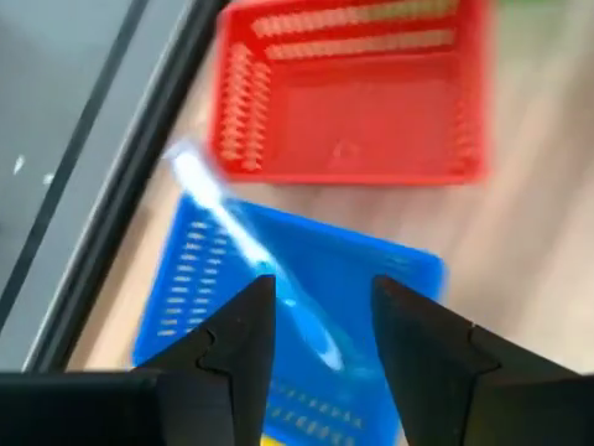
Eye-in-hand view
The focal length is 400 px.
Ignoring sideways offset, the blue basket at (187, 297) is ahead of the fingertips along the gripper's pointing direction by 13.2 centimetres.
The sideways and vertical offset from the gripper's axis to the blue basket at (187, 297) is 7.7 centimetres to the left and 7.7 centimetres down.
